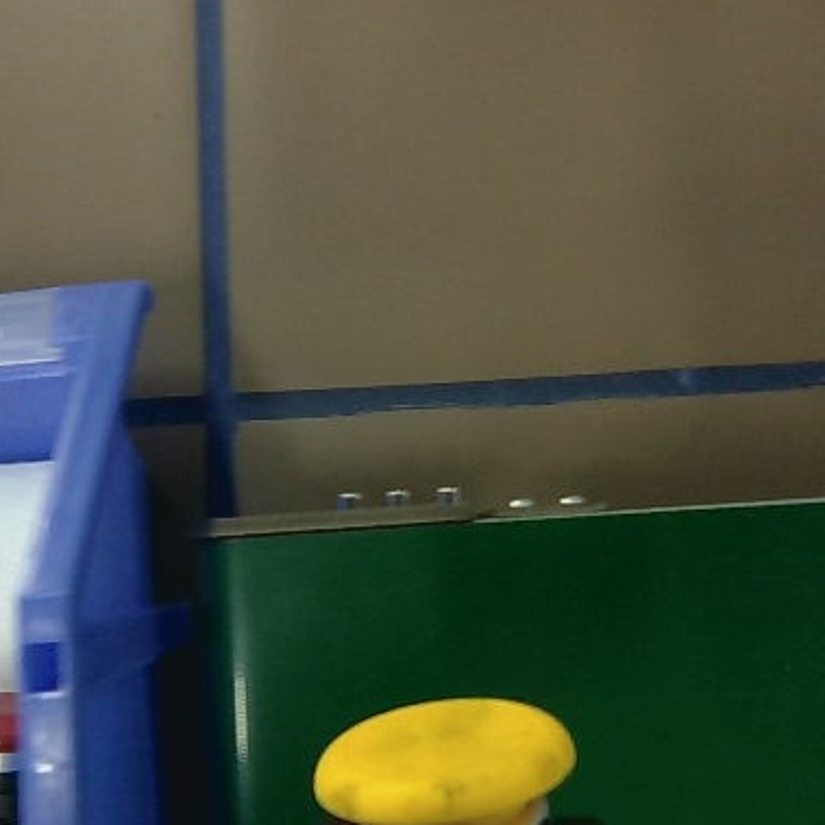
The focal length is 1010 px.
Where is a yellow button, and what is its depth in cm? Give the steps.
Location: (442, 767)
Edges: (316, 771), (569, 771)
Apparent size = 569 - 316 = 253 px
Physical size: about 3.8 cm
Distance = focal length * physical size / apparent size = 1010 * 3.8 / 253 = 15.2 cm
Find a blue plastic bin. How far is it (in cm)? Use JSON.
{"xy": [7, 377], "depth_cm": 29.5}
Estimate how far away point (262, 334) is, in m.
0.364
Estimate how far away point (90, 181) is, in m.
0.367
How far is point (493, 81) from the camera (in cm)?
36.9
